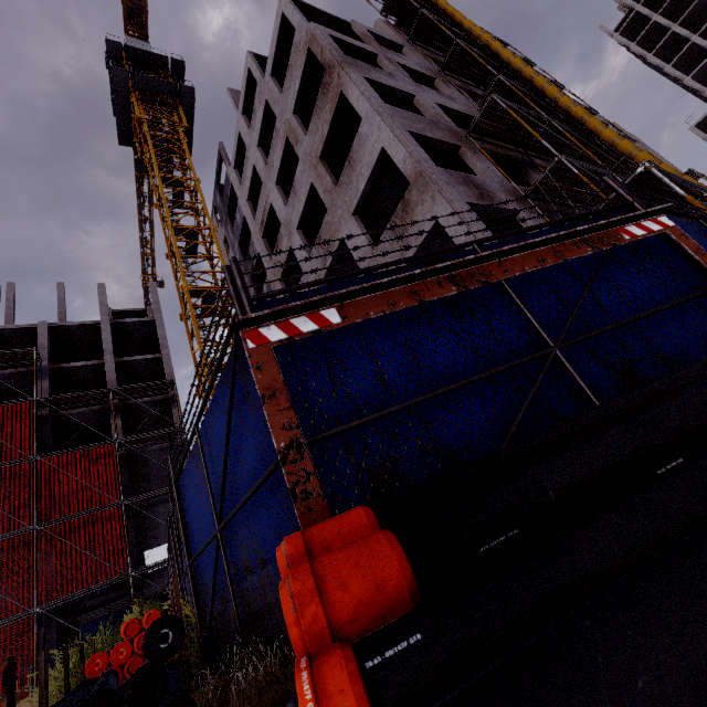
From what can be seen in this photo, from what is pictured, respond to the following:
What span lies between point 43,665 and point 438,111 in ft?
64.4

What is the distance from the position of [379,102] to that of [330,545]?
15.5m

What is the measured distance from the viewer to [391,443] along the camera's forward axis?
219 cm

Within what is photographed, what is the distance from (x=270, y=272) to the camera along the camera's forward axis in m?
23.5

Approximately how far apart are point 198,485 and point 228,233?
30.6 meters

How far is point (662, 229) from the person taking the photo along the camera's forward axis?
2.94m

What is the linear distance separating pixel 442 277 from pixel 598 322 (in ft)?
4.73

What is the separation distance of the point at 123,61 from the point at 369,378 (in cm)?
3980

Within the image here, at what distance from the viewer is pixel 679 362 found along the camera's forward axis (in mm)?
2719

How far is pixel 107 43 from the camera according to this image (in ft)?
89.7

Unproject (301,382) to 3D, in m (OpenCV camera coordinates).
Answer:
(-0.34, 0.19, 2.31)

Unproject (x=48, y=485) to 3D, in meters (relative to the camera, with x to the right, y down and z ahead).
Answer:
(-17.66, 7.63, 20.44)

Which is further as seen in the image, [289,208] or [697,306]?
[289,208]

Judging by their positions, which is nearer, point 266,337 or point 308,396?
point 266,337

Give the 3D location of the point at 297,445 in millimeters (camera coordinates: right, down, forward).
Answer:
(-280, 463, 1775)

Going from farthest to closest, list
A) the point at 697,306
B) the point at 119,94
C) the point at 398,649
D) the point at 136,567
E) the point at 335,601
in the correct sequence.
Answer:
the point at 119,94 → the point at 136,567 → the point at 697,306 → the point at 335,601 → the point at 398,649

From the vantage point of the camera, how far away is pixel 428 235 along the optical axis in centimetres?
1148

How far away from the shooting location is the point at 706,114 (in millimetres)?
51906

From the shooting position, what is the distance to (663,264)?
327 cm

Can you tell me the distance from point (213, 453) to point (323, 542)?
2653 millimetres

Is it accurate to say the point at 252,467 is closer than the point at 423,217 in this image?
Yes

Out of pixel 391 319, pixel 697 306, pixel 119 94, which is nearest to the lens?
pixel 391 319

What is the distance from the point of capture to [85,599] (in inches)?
787
